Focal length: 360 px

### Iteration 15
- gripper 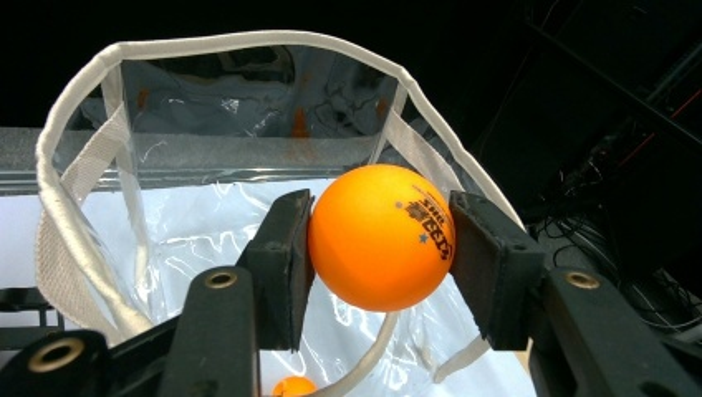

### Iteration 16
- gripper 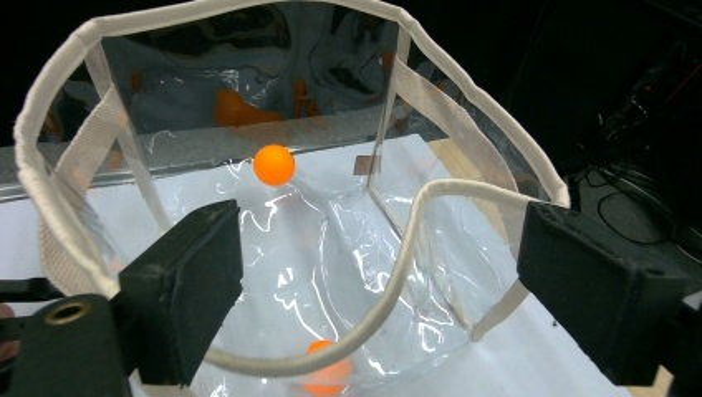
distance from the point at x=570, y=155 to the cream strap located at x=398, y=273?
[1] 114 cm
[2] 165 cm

2

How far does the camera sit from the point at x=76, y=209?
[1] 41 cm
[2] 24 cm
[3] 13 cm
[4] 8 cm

3

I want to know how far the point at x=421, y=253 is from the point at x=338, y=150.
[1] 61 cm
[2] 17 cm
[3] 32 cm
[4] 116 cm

2

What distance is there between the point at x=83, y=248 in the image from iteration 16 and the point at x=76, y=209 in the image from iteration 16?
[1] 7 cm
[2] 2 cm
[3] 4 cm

3

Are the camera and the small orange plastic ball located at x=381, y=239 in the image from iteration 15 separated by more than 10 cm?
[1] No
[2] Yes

1

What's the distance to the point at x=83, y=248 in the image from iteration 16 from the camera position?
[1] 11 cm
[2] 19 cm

1

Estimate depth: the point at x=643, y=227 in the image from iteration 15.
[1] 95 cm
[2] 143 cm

2

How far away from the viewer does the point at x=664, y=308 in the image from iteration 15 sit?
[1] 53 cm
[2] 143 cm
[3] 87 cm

2

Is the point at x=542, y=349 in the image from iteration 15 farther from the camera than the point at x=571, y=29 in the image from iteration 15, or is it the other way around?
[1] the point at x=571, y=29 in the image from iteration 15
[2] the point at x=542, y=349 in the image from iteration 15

1

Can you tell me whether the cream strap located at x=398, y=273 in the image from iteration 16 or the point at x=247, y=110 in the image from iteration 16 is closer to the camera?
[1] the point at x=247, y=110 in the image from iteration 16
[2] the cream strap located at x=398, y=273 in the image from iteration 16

2

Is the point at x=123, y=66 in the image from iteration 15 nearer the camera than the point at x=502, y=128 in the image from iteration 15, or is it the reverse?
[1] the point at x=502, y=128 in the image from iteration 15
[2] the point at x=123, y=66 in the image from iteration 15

2

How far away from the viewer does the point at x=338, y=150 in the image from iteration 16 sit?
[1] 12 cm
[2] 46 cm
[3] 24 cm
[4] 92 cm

2

